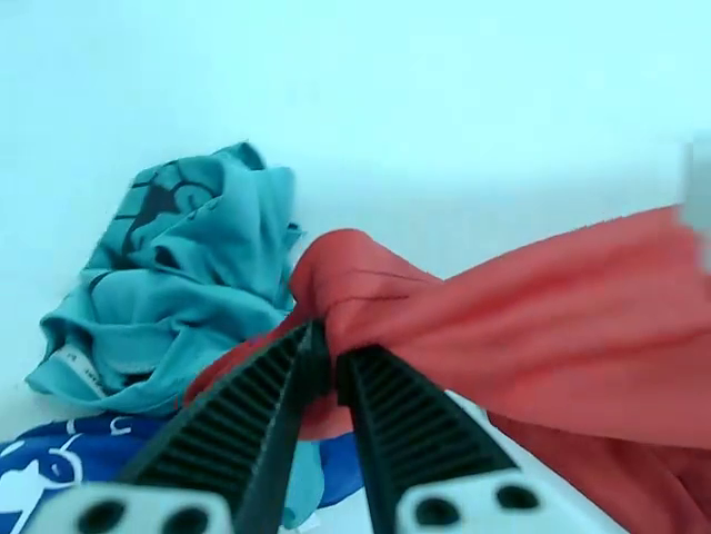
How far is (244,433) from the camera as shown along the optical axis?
0.092m

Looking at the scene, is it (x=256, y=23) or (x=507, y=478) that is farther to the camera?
(x=256, y=23)

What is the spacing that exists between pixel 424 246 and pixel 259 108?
0.147 metres

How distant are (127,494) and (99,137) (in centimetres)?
35.0

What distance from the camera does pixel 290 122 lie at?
1.081 ft

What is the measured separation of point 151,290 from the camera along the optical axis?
0.854 feet

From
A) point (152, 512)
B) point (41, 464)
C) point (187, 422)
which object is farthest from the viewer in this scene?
point (41, 464)

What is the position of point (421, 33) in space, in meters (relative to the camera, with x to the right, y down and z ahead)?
(0.042, -0.147, 0.319)

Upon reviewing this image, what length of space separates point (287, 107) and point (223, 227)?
4.13 inches

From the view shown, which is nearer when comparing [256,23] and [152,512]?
[152,512]

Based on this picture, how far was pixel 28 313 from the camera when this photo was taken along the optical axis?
352 millimetres

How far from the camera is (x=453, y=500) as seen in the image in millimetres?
73

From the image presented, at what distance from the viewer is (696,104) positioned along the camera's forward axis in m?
0.274

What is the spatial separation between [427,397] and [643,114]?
255mm

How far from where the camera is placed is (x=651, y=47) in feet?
0.932

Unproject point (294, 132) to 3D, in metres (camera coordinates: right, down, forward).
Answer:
(-0.039, -0.087, 0.328)

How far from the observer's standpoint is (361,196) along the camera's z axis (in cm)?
31.0

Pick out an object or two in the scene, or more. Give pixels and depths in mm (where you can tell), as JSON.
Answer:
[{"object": "blue shirt", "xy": [44, 480], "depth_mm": 261}, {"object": "crumpled teal shirt", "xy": [178, 267], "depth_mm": 266}, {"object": "red shirt", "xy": [500, 323]}]
